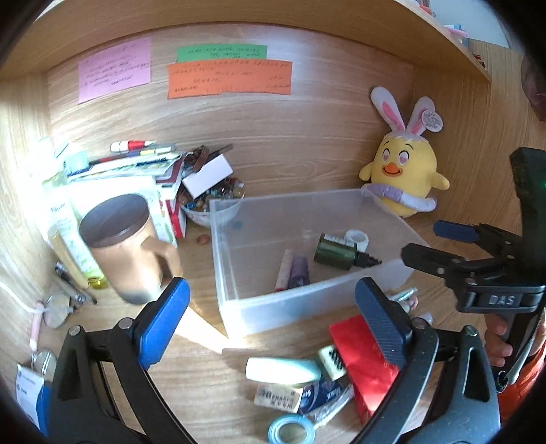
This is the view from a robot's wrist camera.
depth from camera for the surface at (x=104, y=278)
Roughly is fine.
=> 22 centimetres
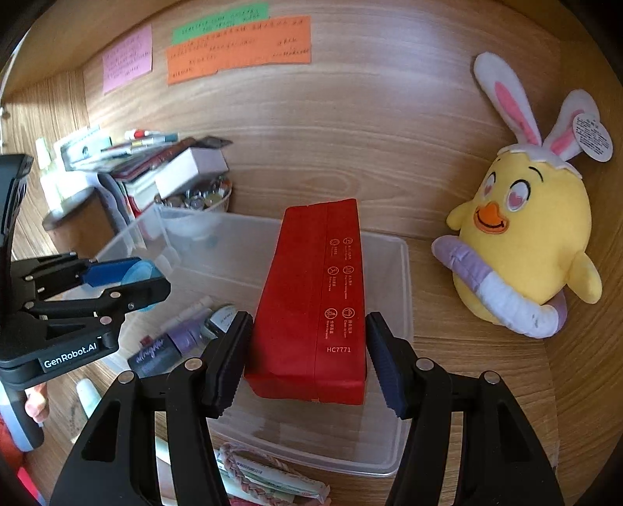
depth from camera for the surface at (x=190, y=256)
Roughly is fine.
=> 26 centimetres
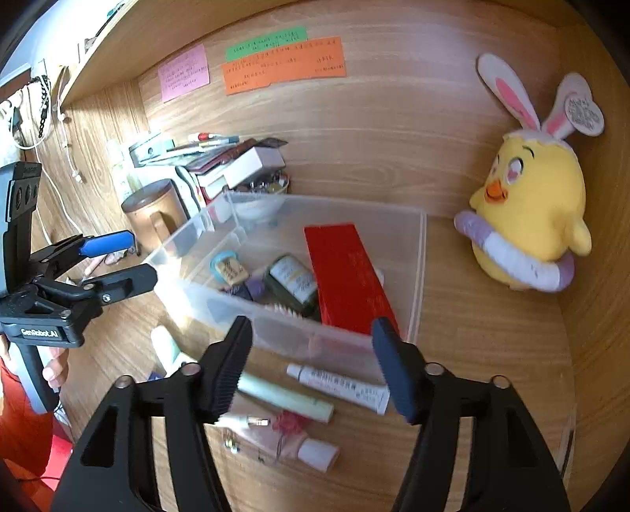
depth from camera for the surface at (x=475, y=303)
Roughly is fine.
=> 22 centimetres
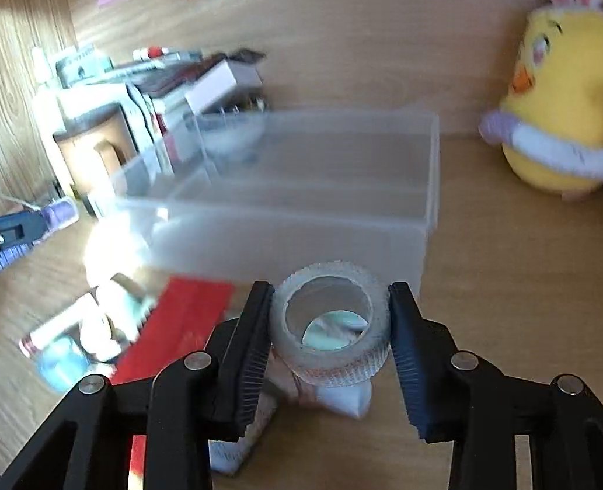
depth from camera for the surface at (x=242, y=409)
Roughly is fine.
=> 7 centimetres
